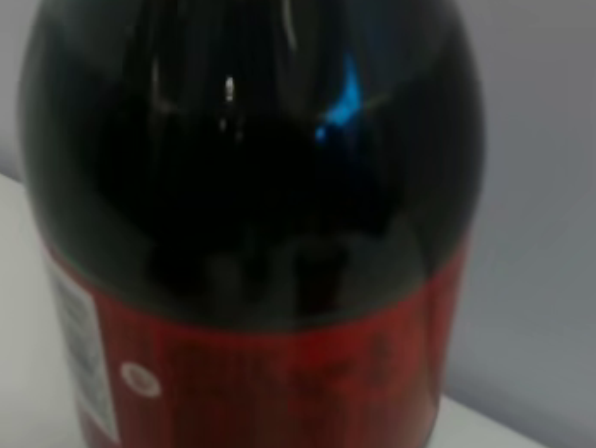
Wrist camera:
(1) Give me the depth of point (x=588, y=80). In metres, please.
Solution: 0.220 metres.
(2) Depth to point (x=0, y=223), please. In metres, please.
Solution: 0.351 metres.
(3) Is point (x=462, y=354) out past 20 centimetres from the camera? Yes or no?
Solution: Yes.
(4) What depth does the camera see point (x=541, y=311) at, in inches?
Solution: 10.6 inches.
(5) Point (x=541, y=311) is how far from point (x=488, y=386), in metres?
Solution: 0.041 metres.
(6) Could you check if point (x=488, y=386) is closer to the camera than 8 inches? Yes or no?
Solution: No.
